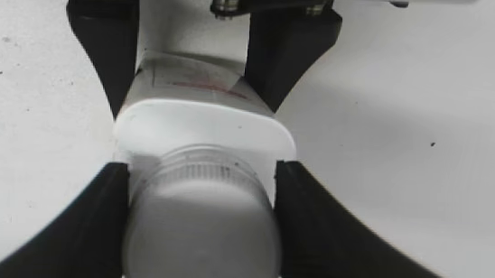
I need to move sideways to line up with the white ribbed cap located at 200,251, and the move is 1 mm to the left.
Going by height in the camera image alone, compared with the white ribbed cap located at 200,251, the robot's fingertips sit higher.
